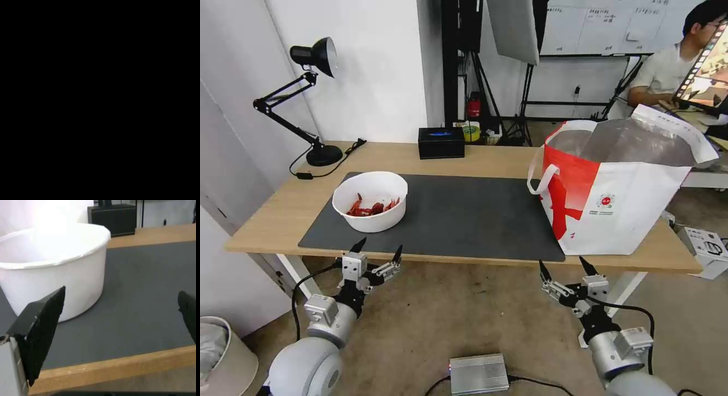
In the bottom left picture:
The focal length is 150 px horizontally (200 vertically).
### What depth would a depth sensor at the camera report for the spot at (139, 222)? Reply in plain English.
About 109.5 in from the camera.

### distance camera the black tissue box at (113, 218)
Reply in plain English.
Its depth is about 23.8 in.

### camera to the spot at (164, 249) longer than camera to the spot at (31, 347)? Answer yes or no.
yes

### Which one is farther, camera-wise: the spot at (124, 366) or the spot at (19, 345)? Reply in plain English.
The spot at (124, 366).

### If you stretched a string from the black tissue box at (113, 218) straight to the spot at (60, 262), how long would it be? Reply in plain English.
Roughly 18.8 in in a straight line.

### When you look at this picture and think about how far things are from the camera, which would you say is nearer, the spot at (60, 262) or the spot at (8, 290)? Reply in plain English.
The spot at (60, 262), I think.

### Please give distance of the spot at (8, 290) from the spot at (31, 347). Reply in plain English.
Just about 6.9 in.

